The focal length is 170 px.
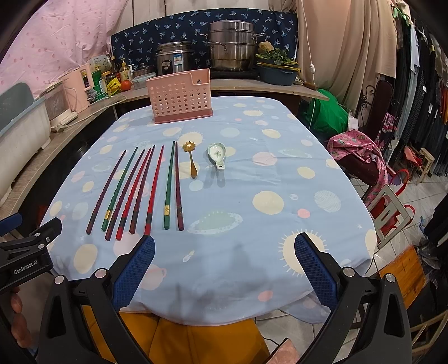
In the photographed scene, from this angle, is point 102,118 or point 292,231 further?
point 102,118

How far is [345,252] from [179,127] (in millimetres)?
477

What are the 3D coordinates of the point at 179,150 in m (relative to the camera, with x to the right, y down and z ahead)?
(-0.101, -0.082, 0.368)

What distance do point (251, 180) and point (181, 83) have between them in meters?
0.345

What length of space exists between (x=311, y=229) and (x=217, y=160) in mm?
210

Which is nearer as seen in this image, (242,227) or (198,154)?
(242,227)

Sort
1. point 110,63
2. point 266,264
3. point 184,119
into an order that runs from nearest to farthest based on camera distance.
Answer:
point 266,264 → point 184,119 → point 110,63

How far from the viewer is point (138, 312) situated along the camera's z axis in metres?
0.155

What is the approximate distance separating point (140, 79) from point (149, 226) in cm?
95.9

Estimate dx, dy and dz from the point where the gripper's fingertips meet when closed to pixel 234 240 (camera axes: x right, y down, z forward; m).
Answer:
(0.010, 0.031, 0.087)

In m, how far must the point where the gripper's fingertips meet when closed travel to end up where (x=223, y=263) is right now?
0.085

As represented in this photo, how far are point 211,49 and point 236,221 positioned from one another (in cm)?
97.3

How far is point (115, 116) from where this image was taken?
72.1cm

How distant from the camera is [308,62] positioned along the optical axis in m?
0.889

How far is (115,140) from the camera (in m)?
0.440

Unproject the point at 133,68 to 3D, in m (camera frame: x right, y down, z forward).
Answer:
(-0.740, -0.963, 1.010)

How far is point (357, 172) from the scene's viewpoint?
807 millimetres

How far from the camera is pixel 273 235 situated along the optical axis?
0.218m

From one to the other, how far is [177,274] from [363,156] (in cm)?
112.4

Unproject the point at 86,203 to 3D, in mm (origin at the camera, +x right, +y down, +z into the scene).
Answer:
(-277, 31, 265)

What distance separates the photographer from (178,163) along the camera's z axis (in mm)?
334

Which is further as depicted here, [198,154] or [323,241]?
[198,154]

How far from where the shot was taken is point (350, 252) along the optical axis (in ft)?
0.607

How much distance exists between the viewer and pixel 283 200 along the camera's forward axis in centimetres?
25.9

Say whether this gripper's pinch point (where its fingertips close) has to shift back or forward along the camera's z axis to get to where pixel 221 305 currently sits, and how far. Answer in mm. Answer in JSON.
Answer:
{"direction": "forward", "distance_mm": 32}

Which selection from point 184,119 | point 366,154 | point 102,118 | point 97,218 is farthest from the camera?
point 366,154

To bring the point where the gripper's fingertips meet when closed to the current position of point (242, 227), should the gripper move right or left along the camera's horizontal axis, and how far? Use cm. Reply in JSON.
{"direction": "right", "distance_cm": 2.2}
